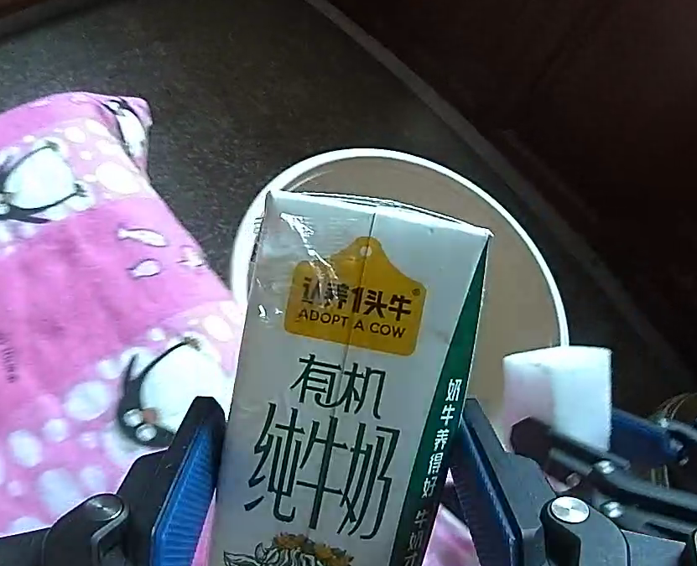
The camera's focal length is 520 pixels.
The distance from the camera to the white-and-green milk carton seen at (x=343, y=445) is 10.0 centimeters.
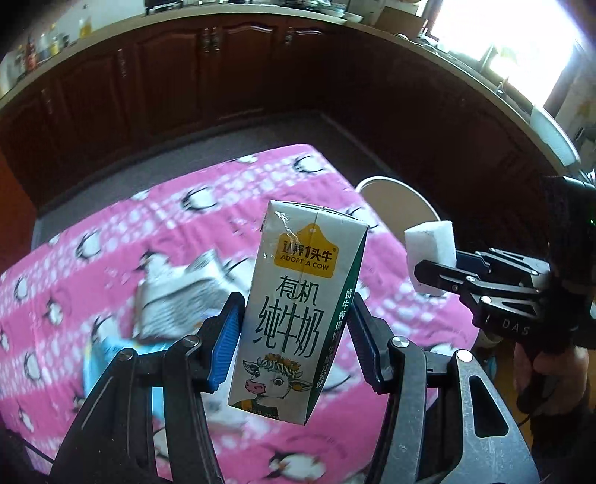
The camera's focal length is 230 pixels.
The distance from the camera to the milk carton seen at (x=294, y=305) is 10.1 centimeters.
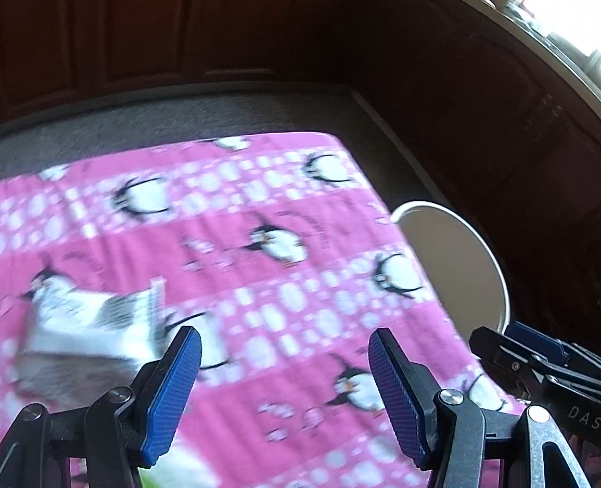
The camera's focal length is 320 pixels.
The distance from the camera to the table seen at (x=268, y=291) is 24.8 centimeters.
